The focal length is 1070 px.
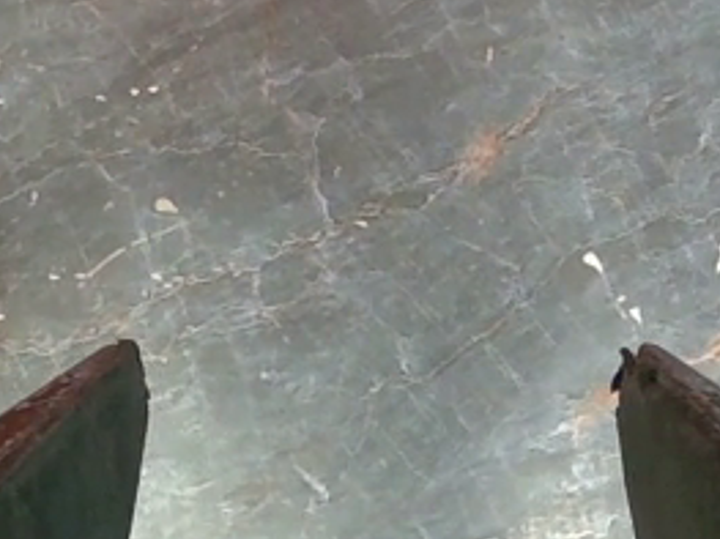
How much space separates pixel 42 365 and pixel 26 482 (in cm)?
32.1

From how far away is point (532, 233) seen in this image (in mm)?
391

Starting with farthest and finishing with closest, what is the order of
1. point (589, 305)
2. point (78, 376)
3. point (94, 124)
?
1. point (94, 124)
2. point (589, 305)
3. point (78, 376)

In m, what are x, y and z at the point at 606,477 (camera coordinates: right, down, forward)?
(0.088, 0.074, 0.380)

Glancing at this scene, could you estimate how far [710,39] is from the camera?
1.276ft

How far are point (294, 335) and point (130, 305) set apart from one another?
6.4 centimetres

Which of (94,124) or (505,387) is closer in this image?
(505,387)

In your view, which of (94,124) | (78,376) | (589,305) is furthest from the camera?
(94,124)

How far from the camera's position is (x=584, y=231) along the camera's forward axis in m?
0.39

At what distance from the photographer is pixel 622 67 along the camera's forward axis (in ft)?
1.29

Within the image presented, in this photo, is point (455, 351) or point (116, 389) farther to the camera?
point (455, 351)

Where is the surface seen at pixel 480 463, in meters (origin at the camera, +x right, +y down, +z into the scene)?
(0.044, 0.070, 0.386)

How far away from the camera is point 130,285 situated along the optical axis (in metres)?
0.41

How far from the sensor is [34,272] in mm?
413

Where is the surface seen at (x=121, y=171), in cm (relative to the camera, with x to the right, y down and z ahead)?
(-9.1, -3.8, 41.2)

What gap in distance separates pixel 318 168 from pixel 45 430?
0.30 metres

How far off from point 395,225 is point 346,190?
0.075 ft

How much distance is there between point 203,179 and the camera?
408 mm

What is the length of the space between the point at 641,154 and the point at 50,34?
0.23m

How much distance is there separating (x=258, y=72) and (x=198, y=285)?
0.08 metres

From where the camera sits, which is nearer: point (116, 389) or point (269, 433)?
point (116, 389)

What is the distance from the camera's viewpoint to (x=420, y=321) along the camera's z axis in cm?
39.3

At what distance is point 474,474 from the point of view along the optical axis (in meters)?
0.39
